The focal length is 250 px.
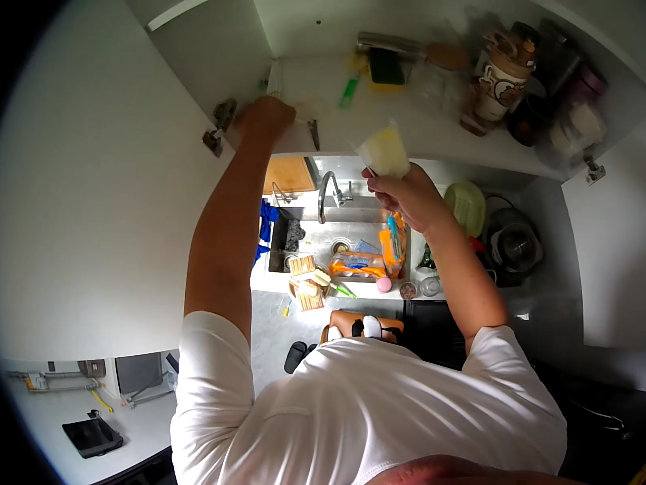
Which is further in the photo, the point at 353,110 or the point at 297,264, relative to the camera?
the point at 297,264

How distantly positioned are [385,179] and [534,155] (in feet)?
1.234

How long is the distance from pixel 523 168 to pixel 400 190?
34.7cm

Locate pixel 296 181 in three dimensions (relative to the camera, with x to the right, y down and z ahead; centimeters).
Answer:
(-14.0, -30.6, 123.3)

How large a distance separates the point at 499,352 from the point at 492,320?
82 mm

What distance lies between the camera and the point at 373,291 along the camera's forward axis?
46.08 inches

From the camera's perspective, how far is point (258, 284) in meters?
1.219

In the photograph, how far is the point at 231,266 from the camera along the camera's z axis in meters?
0.275

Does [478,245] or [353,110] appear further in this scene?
[478,245]

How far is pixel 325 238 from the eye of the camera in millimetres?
1494

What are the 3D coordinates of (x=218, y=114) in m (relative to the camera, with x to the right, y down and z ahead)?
(-0.194, -0.223, 0.372)

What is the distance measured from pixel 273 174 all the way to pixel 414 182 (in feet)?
2.920

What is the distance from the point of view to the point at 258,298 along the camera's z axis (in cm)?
184.1

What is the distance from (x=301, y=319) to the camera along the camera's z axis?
2.001 metres

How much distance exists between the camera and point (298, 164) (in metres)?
1.094

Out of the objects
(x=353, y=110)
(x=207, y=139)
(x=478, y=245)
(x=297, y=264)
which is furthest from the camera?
(x=297, y=264)

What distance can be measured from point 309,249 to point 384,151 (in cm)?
119.2

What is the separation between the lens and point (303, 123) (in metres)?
0.459

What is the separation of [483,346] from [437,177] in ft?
3.137

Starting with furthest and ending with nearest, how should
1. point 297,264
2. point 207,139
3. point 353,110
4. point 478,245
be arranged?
point 297,264 → point 478,245 → point 353,110 → point 207,139

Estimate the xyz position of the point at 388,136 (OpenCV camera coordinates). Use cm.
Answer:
(8.7, -14.8, 31.4)

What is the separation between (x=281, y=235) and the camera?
145.2cm
